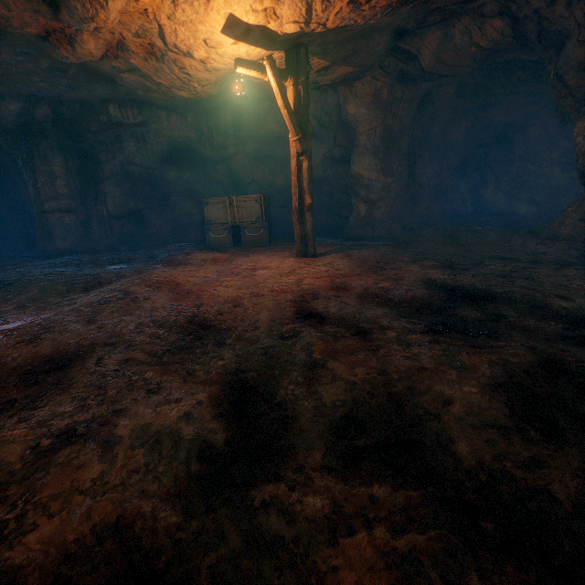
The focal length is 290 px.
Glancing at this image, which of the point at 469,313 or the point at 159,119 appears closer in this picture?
the point at 469,313

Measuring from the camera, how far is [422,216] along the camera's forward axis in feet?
39.5

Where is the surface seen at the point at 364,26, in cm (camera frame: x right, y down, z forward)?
(154, -570, 628)

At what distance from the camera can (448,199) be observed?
1498 cm

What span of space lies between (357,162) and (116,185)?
9.40 metres

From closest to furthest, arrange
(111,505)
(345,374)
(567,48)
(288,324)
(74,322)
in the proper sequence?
(111,505)
(345,374)
(288,324)
(74,322)
(567,48)

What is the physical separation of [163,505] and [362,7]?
7.71 metres

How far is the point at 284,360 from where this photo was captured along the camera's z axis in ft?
9.09

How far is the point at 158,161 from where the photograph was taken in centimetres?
1255

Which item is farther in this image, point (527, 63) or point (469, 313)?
point (527, 63)

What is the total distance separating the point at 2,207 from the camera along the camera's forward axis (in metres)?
16.4

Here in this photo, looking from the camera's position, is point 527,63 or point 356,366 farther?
point 527,63

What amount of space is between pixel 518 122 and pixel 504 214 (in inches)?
161

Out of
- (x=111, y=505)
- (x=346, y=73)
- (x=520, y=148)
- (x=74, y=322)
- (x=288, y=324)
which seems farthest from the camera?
(x=520, y=148)

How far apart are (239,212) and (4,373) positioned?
319 inches

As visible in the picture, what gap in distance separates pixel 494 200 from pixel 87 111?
18137 millimetres

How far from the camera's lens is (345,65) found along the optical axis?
25.4 feet

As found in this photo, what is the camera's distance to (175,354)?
3072 mm

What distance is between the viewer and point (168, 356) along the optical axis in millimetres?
3029

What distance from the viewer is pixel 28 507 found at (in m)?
1.49

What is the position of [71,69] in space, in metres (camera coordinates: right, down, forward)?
(-5.89, -5.94, 7.80)

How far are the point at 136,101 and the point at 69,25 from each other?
5588 mm

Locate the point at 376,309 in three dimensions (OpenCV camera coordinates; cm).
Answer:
(113, 23, 394)
